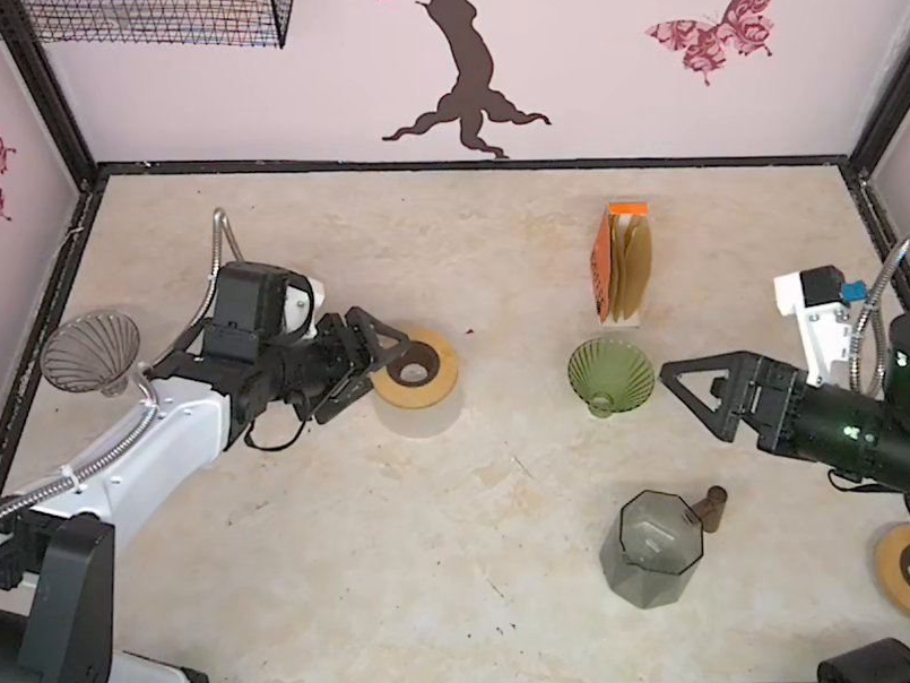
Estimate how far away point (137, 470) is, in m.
0.519
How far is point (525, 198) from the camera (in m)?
1.199
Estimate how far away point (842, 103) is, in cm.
124.3
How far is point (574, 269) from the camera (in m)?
1.118
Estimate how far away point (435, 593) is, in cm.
85.1
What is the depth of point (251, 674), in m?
0.798
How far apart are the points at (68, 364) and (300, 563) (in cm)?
36.0
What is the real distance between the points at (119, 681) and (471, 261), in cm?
67.8
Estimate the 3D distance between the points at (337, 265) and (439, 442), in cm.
29.8
